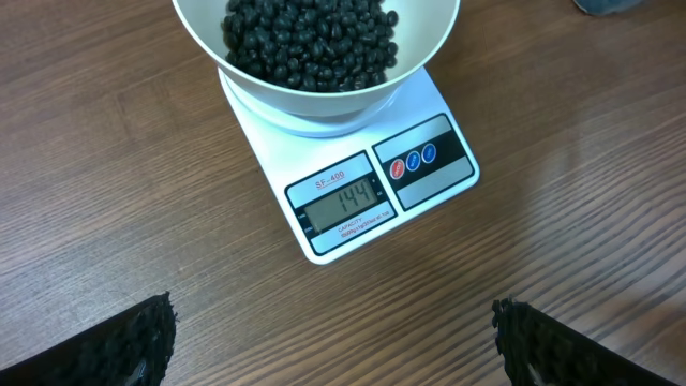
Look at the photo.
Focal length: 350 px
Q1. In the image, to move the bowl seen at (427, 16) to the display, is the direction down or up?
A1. Down.

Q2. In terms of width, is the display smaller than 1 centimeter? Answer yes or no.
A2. No.

